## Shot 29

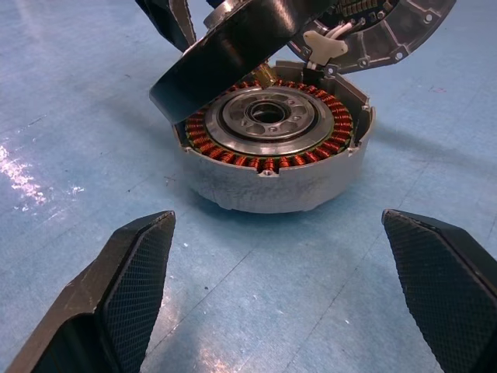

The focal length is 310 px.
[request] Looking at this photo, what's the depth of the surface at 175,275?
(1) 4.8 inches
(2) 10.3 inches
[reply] (1)
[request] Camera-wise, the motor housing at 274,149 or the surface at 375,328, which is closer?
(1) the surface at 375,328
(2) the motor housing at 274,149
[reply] (1)
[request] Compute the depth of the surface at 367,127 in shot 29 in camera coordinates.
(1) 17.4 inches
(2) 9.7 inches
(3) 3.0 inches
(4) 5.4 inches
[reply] (4)
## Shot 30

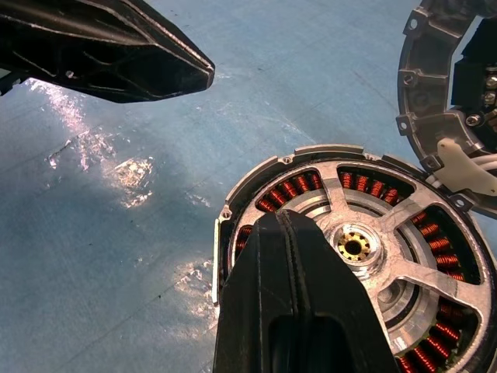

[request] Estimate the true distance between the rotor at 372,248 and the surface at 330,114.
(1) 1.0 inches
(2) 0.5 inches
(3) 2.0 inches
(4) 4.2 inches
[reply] (4)
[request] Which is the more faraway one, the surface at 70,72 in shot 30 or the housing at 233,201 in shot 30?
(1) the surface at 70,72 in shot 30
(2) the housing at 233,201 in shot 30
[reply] (2)
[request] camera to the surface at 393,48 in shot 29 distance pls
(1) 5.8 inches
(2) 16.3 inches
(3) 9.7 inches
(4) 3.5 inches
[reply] (1)
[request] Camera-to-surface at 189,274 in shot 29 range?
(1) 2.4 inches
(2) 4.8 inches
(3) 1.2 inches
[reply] (2)
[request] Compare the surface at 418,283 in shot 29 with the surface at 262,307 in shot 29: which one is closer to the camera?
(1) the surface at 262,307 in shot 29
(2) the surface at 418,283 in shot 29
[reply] (2)
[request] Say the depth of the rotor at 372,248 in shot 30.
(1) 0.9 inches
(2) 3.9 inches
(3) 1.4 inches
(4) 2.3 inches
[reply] (2)
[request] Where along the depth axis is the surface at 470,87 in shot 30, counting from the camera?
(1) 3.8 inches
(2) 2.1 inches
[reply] (1)
